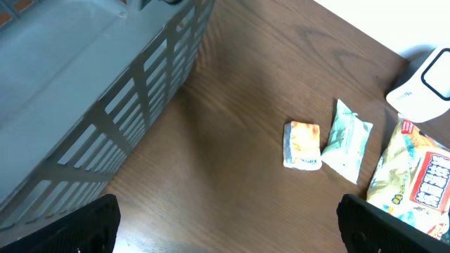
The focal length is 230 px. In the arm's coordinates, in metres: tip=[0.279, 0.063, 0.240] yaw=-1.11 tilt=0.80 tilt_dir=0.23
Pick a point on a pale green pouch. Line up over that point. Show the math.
Pale green pouch: pixel (342, 154)
Where the gripper would land: (183, 203)
Gap right in the image ≈ 0.243 m
Gap up in the image ≈ 0.077 m
Image right, in the arm's axes = (cos(yaw), sin(yaw)) = (cos(-1.11), sin(-1.11)) = (0.445, -0.896)
Image up, in the arm's axes = (-sin(yaw), cos(yaw)) = (0.896, 0.445)
Move = gap right × image right + gap up × image up = 0.243 × (0.445, -0.896) + 0.077 × (0.896, 0.445) = (0.177, -0.183) m
New position = tip + move = (0.279, 0.063) + (0.177, -0.183) = (0.456, -0.120) m
Distance to move = √(0.177² + (-0.183)²) = 0.255 m
Lined up already (within 0.02 m)? 0.255 ≥ 0.02, so no
